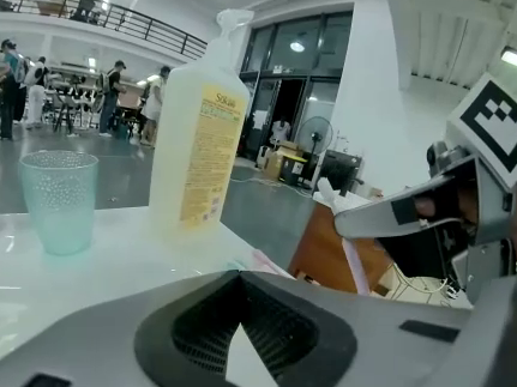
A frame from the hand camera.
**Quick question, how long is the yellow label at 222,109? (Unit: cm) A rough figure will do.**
17 centimetres

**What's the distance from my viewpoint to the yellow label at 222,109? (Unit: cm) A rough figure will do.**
20 centimetres

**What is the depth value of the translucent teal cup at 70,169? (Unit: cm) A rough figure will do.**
12 centimetres

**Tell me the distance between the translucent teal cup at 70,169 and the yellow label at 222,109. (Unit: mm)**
167 millimetres

